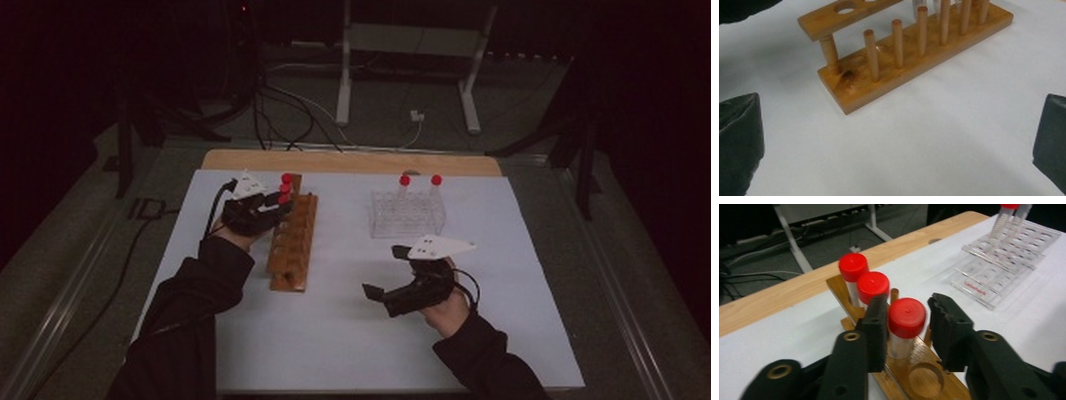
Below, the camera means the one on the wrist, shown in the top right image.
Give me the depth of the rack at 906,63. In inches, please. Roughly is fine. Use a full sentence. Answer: The distance from the camera to the rack at 906,63 is 12 in.
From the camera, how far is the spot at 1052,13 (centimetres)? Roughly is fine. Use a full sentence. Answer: The estimated depth of the spot at 1052,13 from the camera is 37 cm.
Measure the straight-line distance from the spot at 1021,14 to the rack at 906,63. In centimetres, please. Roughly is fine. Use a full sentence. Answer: Going straight from the spot at 1021,14 to the rack at 906,63 covers 18 cm.
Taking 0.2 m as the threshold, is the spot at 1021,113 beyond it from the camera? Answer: Yes
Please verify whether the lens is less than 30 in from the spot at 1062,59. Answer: Yes
